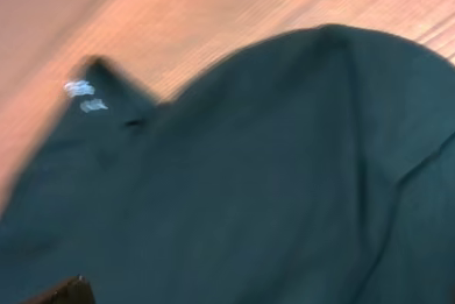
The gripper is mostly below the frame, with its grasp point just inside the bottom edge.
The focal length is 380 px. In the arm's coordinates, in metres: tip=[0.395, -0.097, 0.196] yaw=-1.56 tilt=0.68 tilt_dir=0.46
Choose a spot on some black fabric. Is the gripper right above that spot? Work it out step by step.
Black fabric: at (276, 211)
Going straight down, the gripper lands at: (359, 249)
Gap right in the image: about -0.066 m
Gap up in the image: about 0.029 m
Image right, in the arm's axes = (cos(yaw), sin(yaw)) = (cos(-1.56), sin(-1.56)) = (0.011, -1.000)
Image up, in the arm's axes = (-sin(yaw), cos(yaw)) = (1.000, 0.011)
Move = gap right * image right + gap up * image up = -0.066 * (0.011, -1.000) + 0.029 * (1.000, 0.011) = (0.028, 0.066) m
Goal = tip + move = (0.395, -0.097) + (0.028, 0.066) = (0.423, -0.031) m
Distance to move = sqrt(0.028^2 + 0.066^2) = 0.072 m
Lined up (within 0.02 m)? 0.072 >= 0.02, so no
